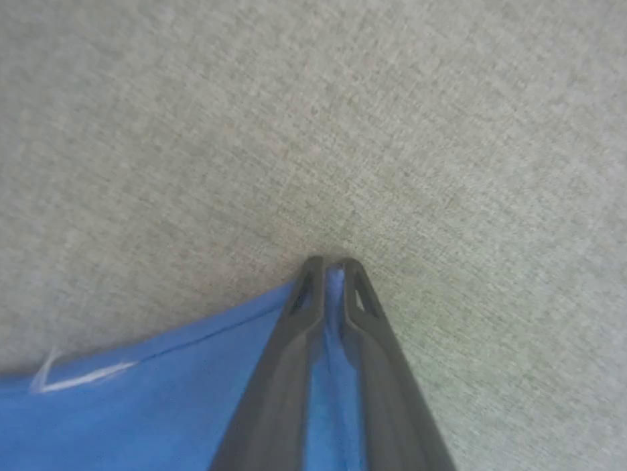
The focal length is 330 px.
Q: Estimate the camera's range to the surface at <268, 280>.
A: Around 0.099 m.
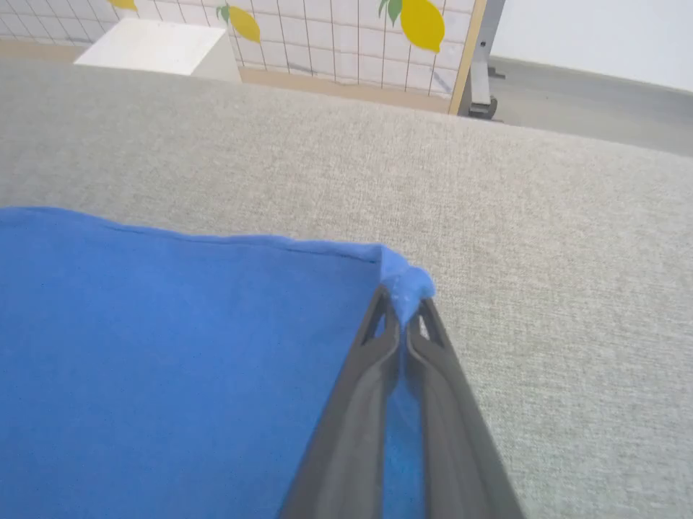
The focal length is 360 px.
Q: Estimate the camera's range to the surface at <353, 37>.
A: Around 0.578 m.
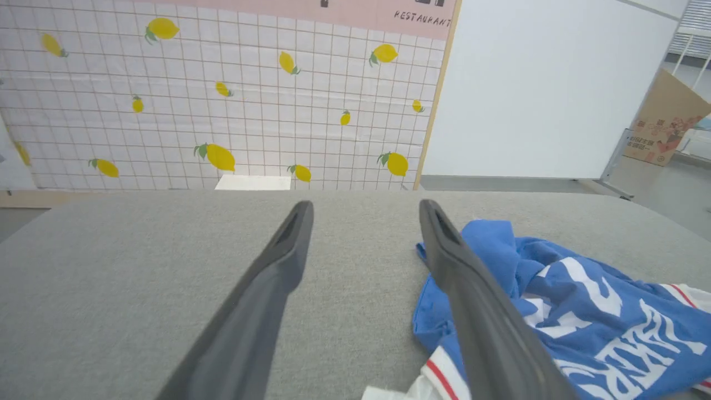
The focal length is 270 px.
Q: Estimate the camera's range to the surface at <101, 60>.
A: Around 0.636 m.
